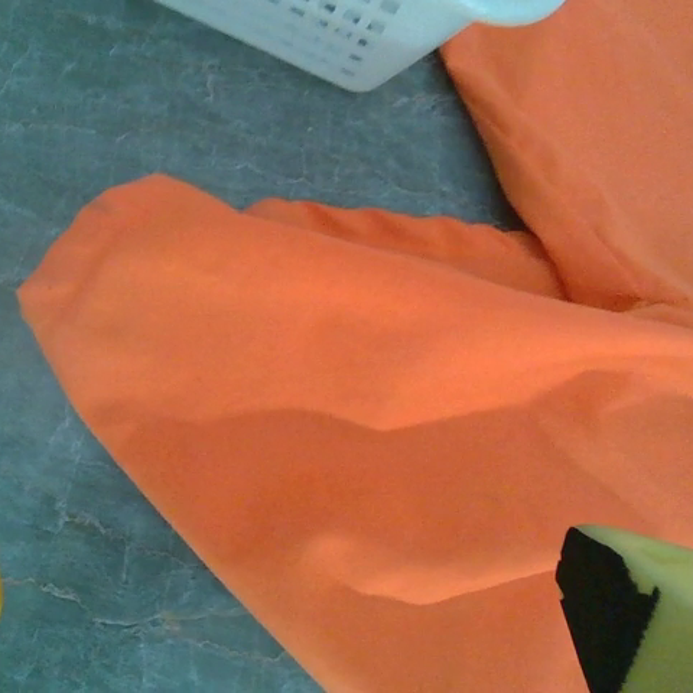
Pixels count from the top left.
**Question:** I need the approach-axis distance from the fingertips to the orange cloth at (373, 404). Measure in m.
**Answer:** It's 0.128 metres.

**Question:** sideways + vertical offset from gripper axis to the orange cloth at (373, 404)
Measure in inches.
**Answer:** Move the gripper 1.5 inches to the right and 1.9 inches down.

